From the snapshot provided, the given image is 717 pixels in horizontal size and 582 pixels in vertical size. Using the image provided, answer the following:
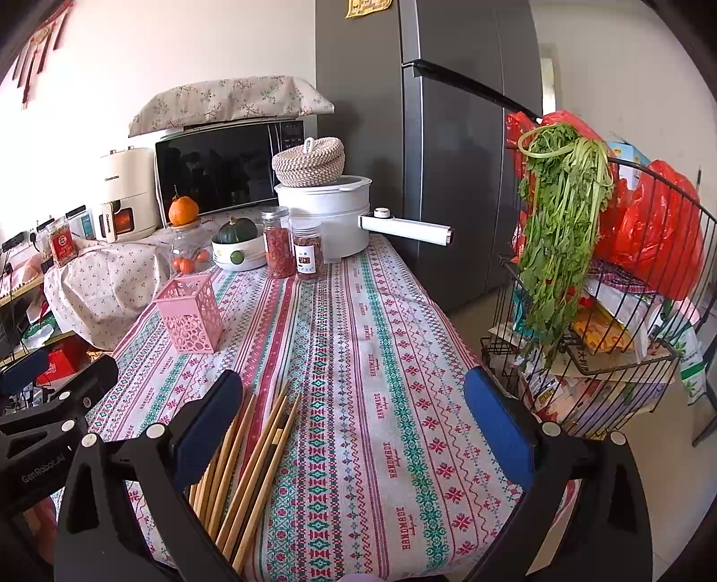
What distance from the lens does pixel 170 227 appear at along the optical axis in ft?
2.40

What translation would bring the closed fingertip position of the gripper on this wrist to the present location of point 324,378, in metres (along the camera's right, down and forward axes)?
(-0.039, 0.069, 0.211)

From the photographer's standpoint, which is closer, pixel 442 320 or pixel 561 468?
pixel 561 468

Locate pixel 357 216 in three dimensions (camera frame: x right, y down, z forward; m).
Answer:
(0.008, -0.186, 0.629)

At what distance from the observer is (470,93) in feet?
2.02

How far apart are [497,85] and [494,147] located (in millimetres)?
244

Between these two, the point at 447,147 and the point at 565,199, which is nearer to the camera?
the point at 565,199

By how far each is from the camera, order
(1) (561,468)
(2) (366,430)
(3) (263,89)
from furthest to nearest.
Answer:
(3) (263,89) → (2) (366,430) → (1) (561,468)

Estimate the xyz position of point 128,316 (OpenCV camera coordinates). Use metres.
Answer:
(-0.738, 0.067, 0.680)

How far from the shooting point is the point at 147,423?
0.823 feet

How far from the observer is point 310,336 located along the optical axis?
0.42m

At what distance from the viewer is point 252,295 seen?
54.3 cm

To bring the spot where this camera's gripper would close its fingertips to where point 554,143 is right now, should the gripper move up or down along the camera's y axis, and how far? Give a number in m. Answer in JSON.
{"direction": "up", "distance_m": 0.174}

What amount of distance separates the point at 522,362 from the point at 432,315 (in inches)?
6.80

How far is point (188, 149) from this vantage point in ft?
1.95

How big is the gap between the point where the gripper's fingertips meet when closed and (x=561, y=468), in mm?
99

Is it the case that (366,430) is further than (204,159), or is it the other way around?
(204,159)

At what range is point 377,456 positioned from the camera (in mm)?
235

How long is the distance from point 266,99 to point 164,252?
0.55 metres

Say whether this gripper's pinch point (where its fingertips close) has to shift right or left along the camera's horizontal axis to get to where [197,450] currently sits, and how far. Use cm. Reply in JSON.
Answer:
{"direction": "left", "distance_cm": 5.0}

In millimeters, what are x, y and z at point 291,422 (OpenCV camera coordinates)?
(-68, 137, 273)

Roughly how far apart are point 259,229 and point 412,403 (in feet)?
1.87

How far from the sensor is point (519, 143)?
0.19 metres

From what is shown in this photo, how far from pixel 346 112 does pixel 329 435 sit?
981mm

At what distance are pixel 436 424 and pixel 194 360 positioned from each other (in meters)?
0.35

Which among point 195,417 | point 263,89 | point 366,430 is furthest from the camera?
point 263,89

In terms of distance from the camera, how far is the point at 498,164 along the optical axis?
0.81 m
